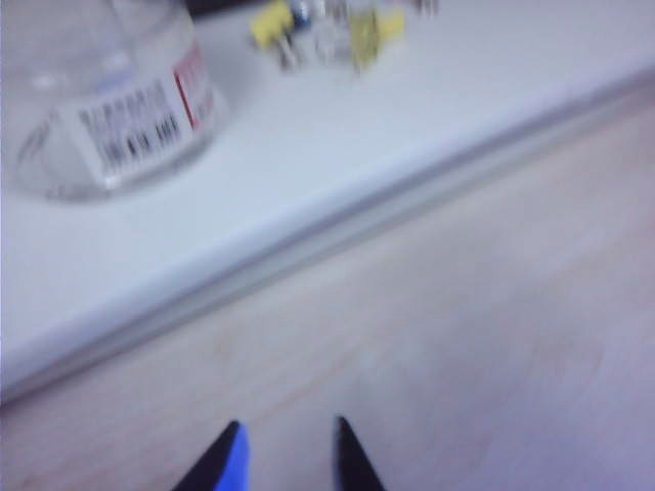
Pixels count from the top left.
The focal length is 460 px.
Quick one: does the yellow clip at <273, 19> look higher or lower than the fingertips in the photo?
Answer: higher
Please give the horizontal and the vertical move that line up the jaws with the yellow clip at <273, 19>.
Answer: left 3 cm, up 6 cm
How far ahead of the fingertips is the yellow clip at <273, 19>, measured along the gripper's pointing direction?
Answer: 24 cm
